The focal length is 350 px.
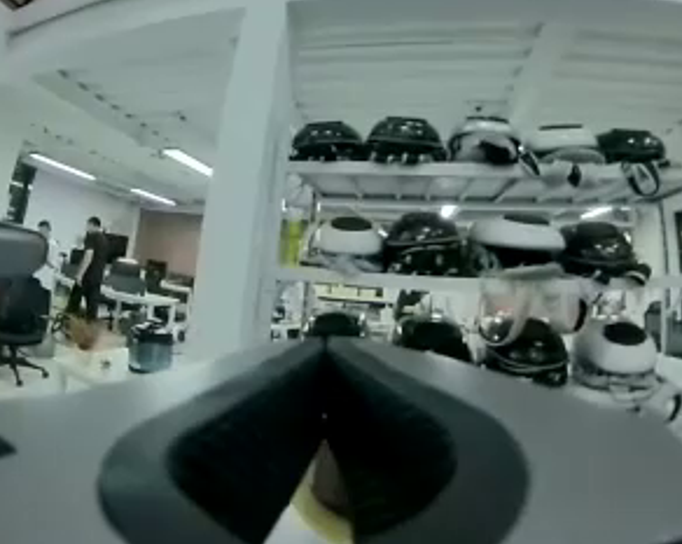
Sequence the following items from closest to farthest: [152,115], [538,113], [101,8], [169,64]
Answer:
[101,8], [169,64], [538,113], [152,115]

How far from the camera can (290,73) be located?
1.413 meters

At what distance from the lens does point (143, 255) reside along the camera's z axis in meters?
5.571

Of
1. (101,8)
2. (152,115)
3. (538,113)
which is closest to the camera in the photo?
(101,8)

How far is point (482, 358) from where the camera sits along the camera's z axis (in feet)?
4.791

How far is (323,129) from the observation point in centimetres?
131.2

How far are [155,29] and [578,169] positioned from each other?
82.87 inches

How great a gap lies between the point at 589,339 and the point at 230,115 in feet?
5.583

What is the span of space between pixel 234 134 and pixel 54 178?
16.860 feet

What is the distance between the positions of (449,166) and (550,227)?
1.371ft

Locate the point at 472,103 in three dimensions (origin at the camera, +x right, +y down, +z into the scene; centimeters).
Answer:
(110.8, -131.8, 256.5)

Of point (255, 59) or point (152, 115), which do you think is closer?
point (255, 59)

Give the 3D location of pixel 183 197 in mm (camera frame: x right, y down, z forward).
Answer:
(-2499, -1084, 5226)

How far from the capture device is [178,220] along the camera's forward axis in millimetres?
5441

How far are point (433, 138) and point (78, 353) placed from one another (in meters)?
2.081

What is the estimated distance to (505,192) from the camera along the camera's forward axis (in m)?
1.576

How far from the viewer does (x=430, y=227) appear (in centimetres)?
128.5

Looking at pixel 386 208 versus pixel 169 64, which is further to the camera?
pixel 169 64

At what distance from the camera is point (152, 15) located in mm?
1396

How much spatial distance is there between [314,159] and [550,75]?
1.741 metres

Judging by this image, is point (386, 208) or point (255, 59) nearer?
point (255, 59)

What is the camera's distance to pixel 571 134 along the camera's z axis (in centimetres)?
113.5

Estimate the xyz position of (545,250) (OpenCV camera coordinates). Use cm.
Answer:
(69.3, -4.1, 113.4)
